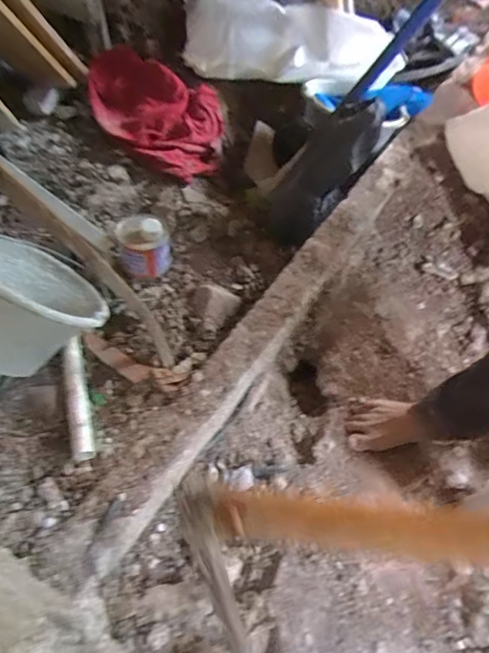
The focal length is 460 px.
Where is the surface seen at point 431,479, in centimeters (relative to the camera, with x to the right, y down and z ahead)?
(34.0, 27.9, 84.3)

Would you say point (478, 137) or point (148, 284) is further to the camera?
point (478, 137)

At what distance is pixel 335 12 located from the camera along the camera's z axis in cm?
112.5

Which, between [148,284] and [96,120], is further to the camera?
[96,120]

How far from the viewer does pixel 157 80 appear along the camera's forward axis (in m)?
1.12

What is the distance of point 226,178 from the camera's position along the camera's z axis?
1150 mm

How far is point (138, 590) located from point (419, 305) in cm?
76.7

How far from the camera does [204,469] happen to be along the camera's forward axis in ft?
2.70

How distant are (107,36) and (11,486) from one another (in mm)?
1113

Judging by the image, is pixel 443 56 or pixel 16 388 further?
pixel 443 56

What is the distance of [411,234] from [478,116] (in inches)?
11.07

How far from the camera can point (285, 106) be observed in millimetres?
1318

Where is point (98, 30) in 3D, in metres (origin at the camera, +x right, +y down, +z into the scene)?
(-0.365, -0.737, 1.154)

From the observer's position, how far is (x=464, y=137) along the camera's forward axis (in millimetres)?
1022

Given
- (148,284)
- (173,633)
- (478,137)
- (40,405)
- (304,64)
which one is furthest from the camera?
(304,64)

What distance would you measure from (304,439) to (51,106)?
985mm

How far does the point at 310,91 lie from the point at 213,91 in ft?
0.80

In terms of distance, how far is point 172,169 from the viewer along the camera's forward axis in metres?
1.09

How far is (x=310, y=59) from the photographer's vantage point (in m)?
1.18

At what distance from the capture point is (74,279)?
2.835 feet

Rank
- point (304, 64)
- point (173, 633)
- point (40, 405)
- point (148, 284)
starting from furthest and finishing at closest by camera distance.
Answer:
point (304, 64)
point (148, 284)
point (40, 405)
point (173, 633)

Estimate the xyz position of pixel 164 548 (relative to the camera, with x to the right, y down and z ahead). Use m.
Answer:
(-0.133, 0.370, 0.772)

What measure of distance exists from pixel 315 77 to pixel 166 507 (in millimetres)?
1078
